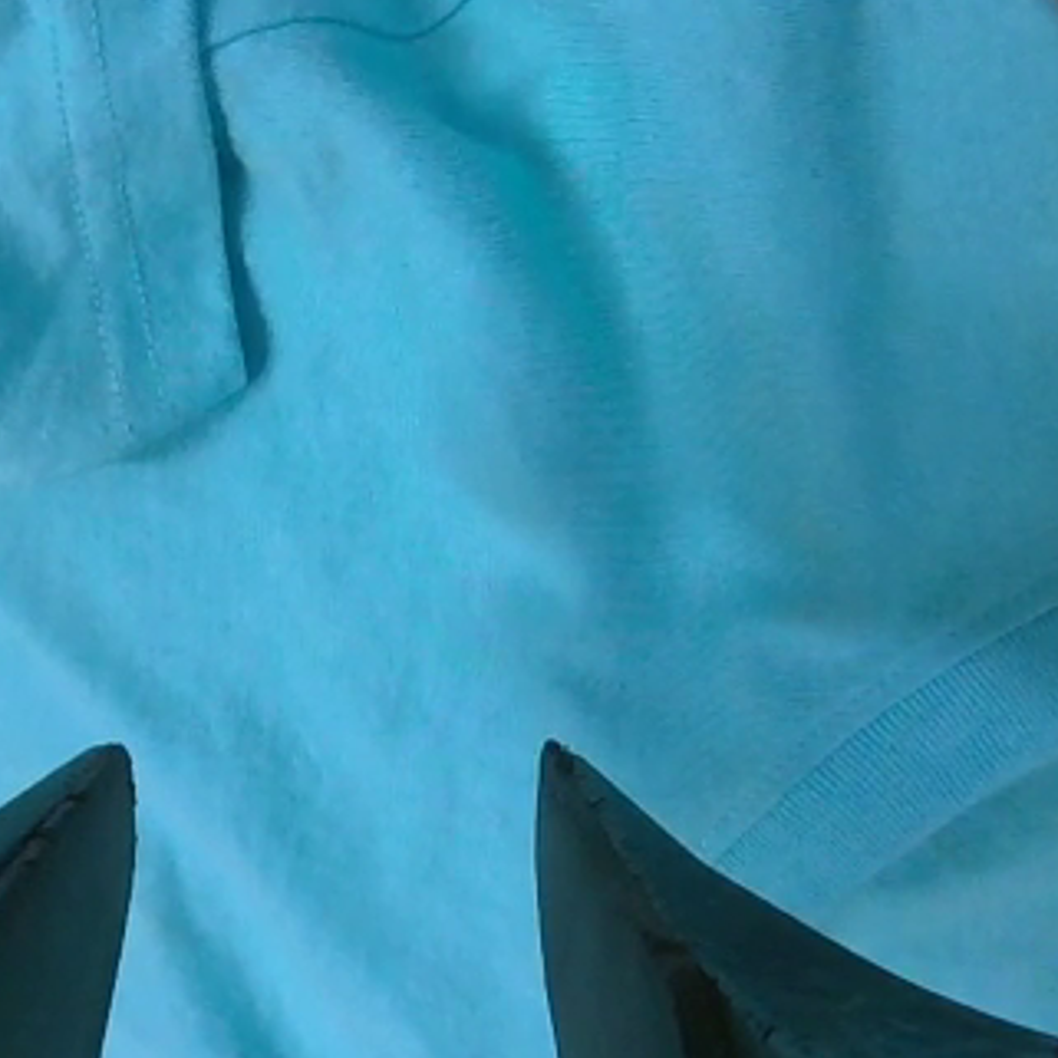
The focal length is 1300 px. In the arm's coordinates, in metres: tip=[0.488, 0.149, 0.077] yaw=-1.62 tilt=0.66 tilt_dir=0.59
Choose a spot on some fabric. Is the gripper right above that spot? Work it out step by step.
Fabric: at (703, 357)
Where the gripper would land: (504, 616)
Gap right in the picture ≈ 0.027 m
Gap up in the picture ≈ 0.041 m
Picture right, in the arm's axes = (cos(yaw), sin(yaw)) = (cos(-1.62), sin(-1.62)) = (-0.049, -0.999)
Picture up, in the arm's axes = (-sin(yaw), cos(yaw)) = (0.999, -0.049)
Move = gap right * picture right + gap up * picture up = 0.027 * (-0.049, -0.999) + 0.041 * (0.999, -0.049) = (0.040, -0.029) m
New position = tip + move = (0.488, 0.149) + (0.040, -0.029) = (0.528, 0.120) m
Length of the move = sqrt(0.040^2 + (-0.029)^2) = 0.049 m
Lined up (within 0.02 m)? 0.049 >= 0.02, so no
